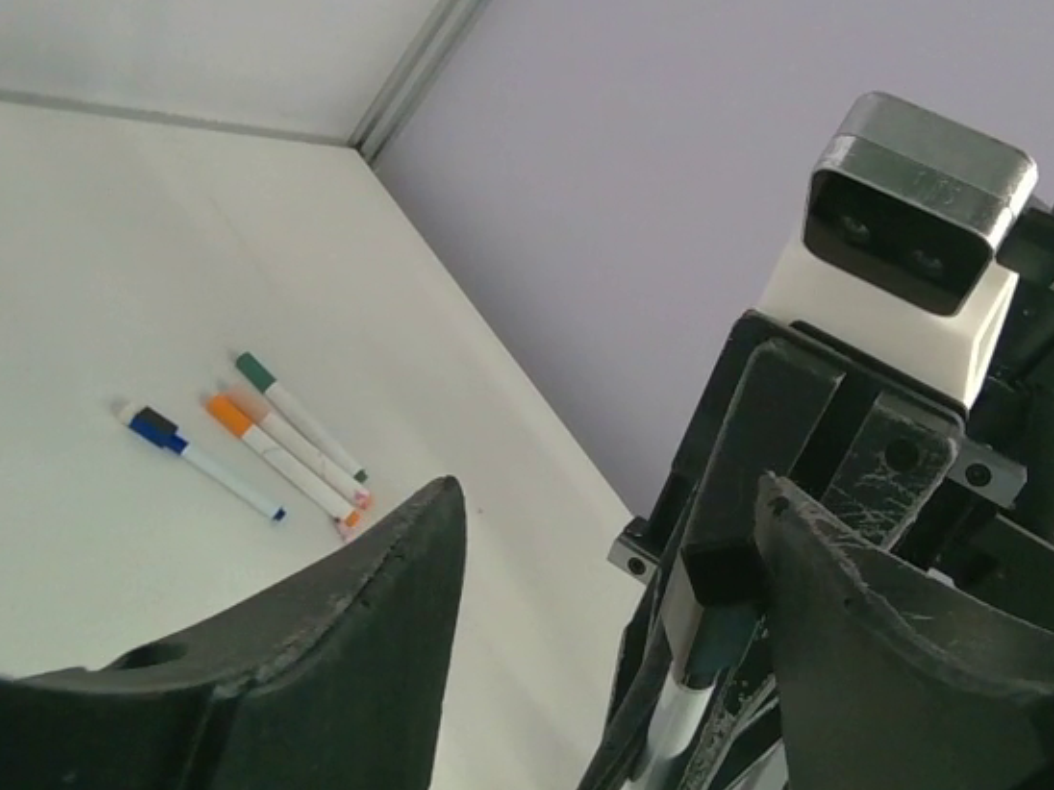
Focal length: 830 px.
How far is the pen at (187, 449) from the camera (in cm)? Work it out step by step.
Physical size ≈ 11.7 cm
Opposite edges: (121, 405), (286, 515)
Size in pixels = √((286 - 121)² + (515 - 405)²) = 198 px
Distance = focal length × physical size / size in pixels = 830 × 11.7 / 198 = 49.0 cm
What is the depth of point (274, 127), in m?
0.800
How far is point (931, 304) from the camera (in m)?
0.193
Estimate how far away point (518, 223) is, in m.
0.860
